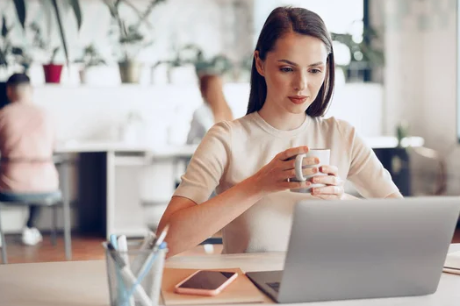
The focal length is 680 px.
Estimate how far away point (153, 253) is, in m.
1.023
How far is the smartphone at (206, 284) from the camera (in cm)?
117.6
